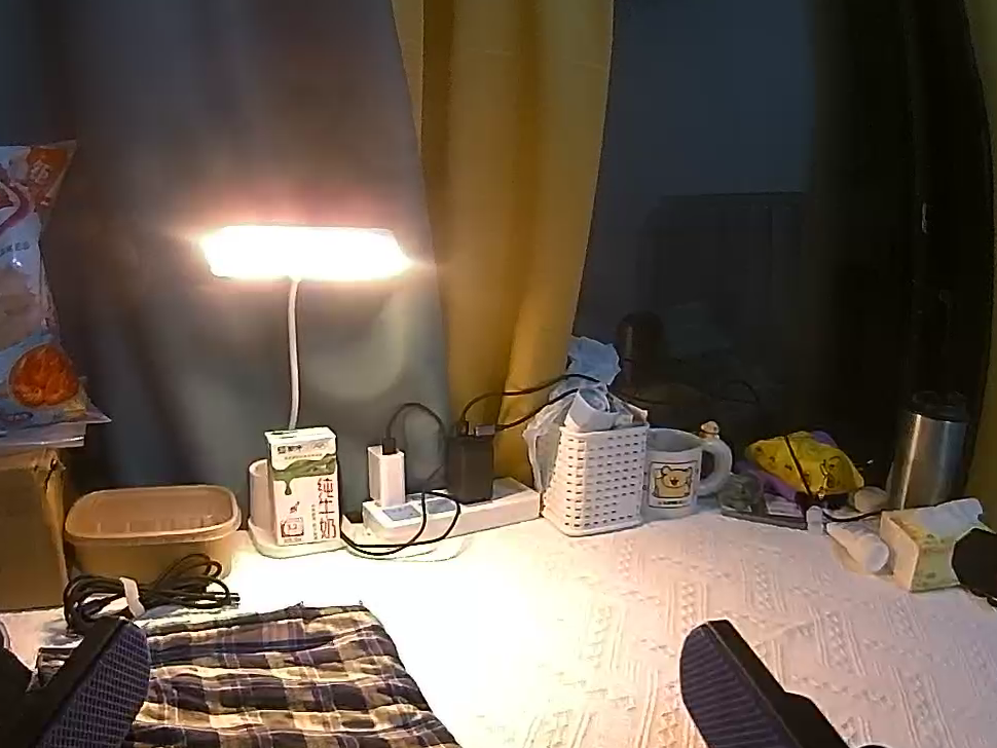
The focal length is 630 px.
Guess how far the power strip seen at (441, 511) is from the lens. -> Roughly 650 mm.
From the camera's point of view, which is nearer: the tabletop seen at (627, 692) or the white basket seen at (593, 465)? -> The tabletop.
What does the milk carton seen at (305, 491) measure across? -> Roughly 64 mm.
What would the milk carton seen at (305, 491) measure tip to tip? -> Roughly 112 mm.
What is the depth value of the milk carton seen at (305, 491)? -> Roughly 593 mm.
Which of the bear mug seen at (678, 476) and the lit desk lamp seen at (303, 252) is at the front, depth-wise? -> The lit desk lamp.
